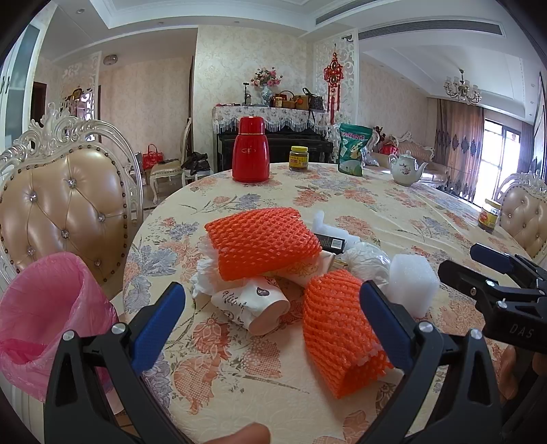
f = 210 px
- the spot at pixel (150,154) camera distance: 322 centimeters
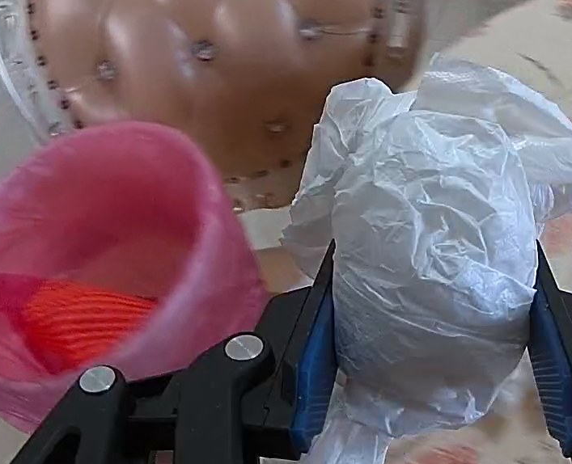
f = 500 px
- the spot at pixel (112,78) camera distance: 54 centimeters
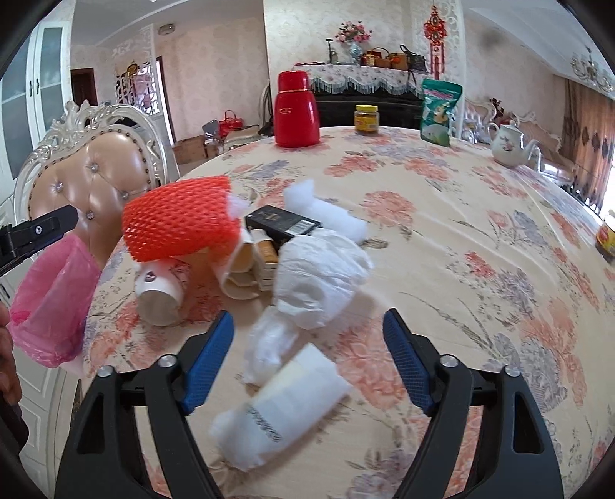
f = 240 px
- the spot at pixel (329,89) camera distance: 197 centimeters
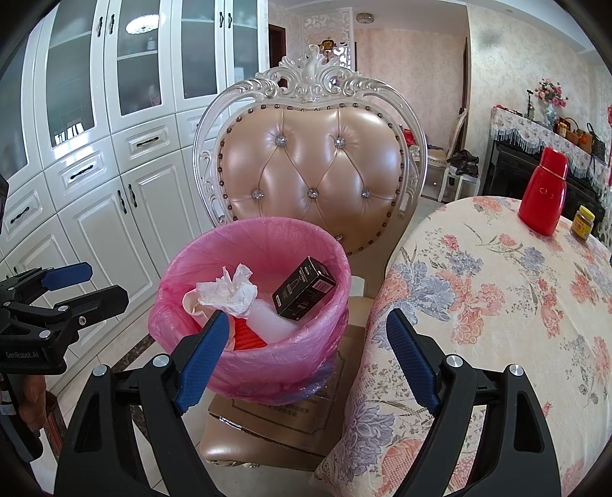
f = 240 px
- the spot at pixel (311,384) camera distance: 23 centimeters
